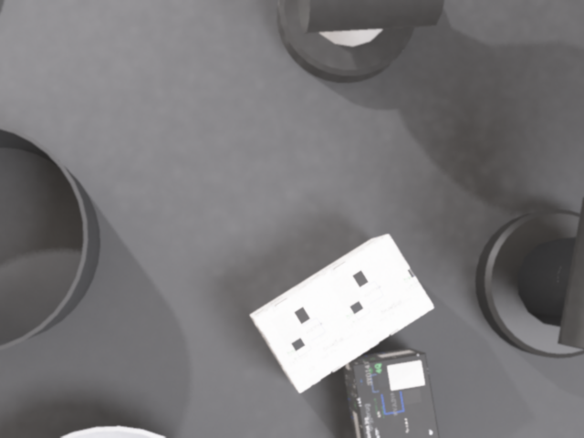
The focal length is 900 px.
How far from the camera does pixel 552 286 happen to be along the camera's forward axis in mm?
663

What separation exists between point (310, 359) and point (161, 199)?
0.19 meters

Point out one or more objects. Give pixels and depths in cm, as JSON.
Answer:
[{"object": "box", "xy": [341, 311], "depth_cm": 68.1}]

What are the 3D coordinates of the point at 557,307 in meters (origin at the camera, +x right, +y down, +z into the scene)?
(0.196, 0.066, 0.668)

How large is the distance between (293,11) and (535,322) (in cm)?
32.2

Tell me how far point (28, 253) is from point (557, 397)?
0.46 metres

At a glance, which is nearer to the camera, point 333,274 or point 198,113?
point 333,274

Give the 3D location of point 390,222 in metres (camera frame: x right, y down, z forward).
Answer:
(0.084, 0.003, 0.768)

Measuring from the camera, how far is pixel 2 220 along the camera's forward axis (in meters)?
0.73

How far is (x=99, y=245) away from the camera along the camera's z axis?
740 mm

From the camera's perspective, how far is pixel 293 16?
0.74 m

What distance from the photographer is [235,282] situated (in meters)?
0.75

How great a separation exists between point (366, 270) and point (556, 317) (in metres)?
0.15

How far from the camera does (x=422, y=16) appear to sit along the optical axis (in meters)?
0.65

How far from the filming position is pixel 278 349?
674 millimetres

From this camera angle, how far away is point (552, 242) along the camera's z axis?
0.72 metres
